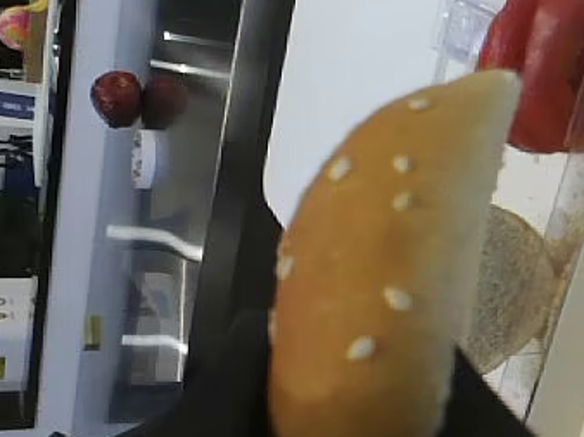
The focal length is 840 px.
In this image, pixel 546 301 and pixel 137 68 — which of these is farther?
pixel 137 68

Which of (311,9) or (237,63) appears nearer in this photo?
(311,9)

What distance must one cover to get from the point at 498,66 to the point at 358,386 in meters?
0.29

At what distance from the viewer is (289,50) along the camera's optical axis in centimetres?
77.4

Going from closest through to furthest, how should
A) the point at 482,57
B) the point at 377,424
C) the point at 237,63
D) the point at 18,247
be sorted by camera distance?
the point at 377,424, the point at 482,57, the point at 237,63, the point at 18,247

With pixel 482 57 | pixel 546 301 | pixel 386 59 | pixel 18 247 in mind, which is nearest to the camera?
pixel 482 57

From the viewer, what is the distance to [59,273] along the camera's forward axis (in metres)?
1.72

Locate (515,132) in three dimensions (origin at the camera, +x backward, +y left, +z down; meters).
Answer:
(-0.359, -0.097, -0.037)

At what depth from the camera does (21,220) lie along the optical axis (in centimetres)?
471.8

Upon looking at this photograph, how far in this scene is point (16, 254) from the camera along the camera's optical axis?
472.8 cm

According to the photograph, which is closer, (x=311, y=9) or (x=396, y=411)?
(x=396, y=411)

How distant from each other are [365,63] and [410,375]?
1.802 feet

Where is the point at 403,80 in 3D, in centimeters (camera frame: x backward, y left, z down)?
(-55.7, -7.5, -9.3)

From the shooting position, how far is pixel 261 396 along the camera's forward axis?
9.6cm

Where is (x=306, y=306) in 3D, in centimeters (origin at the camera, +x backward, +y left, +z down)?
(-8.7, -0.2, 0.9)

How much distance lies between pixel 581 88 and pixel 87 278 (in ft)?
4.88

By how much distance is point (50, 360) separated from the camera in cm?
179.8

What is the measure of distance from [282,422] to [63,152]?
1603mm

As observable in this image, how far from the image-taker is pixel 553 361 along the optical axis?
1.200ft

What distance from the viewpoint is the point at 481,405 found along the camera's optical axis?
0.09 meters

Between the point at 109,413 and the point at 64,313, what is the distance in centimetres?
24.4

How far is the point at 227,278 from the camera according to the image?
935 millimetres
